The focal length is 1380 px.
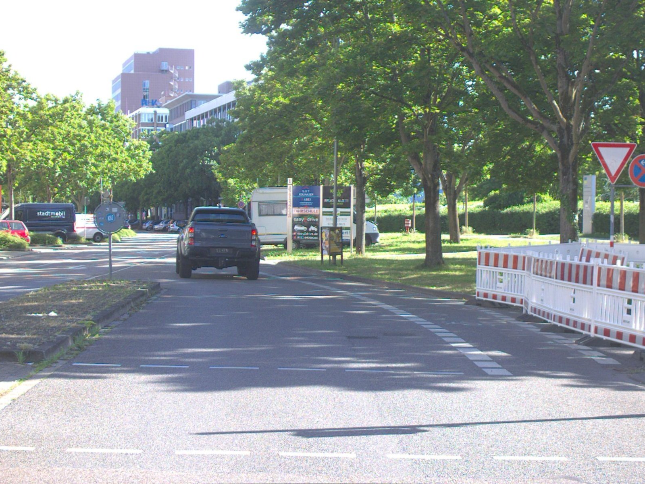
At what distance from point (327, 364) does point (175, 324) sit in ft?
15.8

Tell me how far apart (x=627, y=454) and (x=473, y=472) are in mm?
1320

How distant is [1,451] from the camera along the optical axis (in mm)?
8735

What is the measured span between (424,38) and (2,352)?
21.6 m

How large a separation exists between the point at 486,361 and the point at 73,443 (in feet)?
22.0

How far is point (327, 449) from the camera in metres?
9.21

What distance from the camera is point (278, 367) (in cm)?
1398

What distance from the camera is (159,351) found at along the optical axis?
1528 centimetres

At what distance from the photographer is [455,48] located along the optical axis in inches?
1370

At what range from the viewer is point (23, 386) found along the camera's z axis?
477 inches

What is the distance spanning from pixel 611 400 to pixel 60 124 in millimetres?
65808

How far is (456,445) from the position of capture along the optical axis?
9.49 meters

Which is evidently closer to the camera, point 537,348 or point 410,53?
point 537,348

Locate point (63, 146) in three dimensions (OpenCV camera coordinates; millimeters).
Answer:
(-14425, -5290, 76810)

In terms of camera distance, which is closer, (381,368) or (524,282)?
(381,368)

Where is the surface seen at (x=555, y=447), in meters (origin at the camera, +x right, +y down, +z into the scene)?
(1.59, 1.40, 9.47)

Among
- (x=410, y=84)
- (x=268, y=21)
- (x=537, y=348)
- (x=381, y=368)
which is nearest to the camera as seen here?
(x=381, y=368)

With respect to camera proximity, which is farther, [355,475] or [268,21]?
[268,21]

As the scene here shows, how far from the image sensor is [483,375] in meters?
13.8

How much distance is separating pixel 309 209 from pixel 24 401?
4645 cm

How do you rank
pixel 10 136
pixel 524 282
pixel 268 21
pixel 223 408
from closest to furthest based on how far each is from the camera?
1. pixel 223 408
2. pixel 524 282
3. pixel 268 21
4. pixel 10 136

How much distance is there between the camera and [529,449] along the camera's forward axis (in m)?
9.27

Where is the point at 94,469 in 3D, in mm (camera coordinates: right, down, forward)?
(-1363, 1347, 8242)
